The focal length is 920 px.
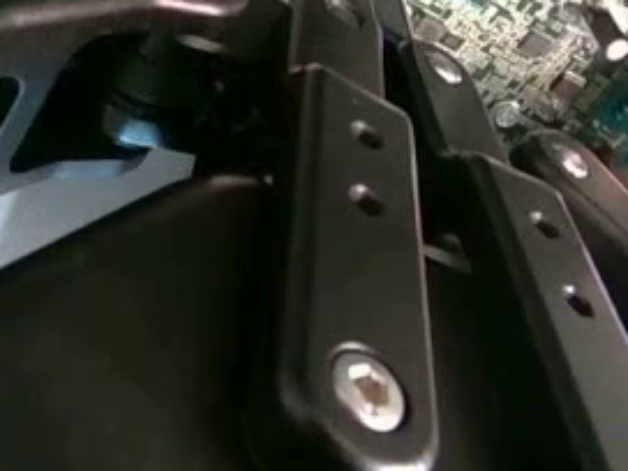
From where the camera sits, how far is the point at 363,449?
67 millimetres

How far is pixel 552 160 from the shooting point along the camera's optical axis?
127mm

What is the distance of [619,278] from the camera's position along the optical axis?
0.12 meters

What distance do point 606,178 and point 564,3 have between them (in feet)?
0.37

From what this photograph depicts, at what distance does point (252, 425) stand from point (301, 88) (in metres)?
0.04

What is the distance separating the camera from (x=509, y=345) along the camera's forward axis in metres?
0.09

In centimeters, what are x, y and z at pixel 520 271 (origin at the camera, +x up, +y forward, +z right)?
(-0.3, 9.6, 2.1)

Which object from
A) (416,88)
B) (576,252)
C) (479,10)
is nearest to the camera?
(576,252)

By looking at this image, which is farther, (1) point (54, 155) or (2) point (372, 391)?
(1) point (54, 155)

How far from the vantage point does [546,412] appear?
0.08 m

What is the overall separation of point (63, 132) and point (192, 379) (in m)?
0.05

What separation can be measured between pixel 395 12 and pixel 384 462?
9.0 cm

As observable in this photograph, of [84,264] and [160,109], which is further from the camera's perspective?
[160,109]

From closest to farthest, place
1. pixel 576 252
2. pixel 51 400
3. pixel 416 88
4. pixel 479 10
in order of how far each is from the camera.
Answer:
pixel 51 400, pixel 576 252, pixel 416 88, pixel 479 10

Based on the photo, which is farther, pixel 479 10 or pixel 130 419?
pixel 479 10

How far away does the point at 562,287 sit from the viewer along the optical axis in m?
0.10

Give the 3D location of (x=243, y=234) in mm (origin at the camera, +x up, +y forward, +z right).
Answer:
(0, 90, -7)

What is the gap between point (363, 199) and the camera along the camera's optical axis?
9.2 centimetres

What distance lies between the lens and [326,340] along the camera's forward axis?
7.3cm

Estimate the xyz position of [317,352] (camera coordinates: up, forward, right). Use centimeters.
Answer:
(-0.9, 7.1, 0.0)

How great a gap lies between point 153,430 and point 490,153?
0.217 feet

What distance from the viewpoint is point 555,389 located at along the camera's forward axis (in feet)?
0.28
